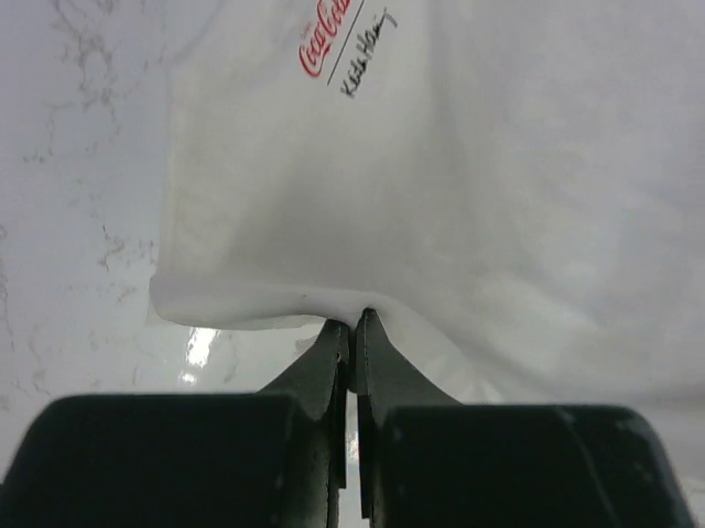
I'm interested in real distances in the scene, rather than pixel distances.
est. distance the point at <329, 69> to the point at <174, 385>	26.2 cm
the point at <329, 69> observed depth	30.2 cm
the point at <174, 385> depth from viewpoint	33.1 cm
real distance the point at <217, 267> to the point at <13, 157>	15.7 cm
d(the point at <458, 331>, the point at <220, 120>)	23.8 cm
